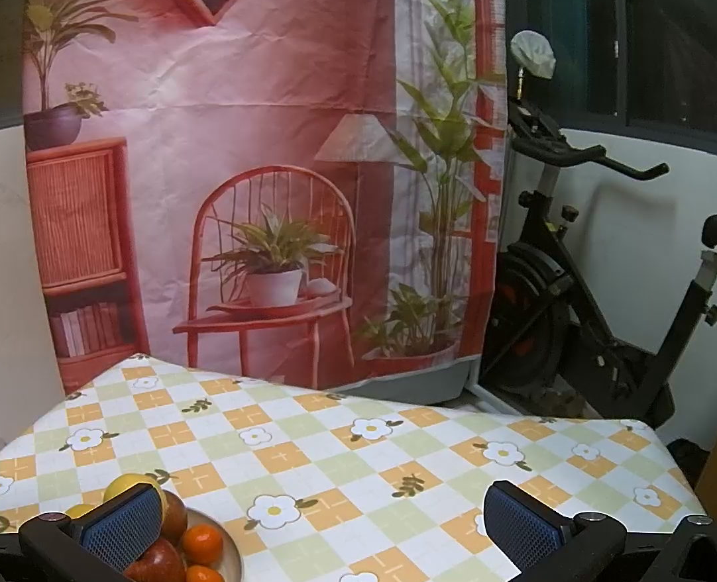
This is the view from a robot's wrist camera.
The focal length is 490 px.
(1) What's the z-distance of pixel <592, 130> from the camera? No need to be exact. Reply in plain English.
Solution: 157 cm or so.
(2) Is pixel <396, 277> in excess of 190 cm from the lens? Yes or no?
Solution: no
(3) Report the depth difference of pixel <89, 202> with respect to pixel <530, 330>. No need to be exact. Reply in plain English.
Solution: Approximately -62 cm.
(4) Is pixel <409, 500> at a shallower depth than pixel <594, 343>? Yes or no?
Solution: yes
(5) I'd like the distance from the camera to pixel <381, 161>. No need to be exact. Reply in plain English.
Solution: I'd estimate 121 cm.
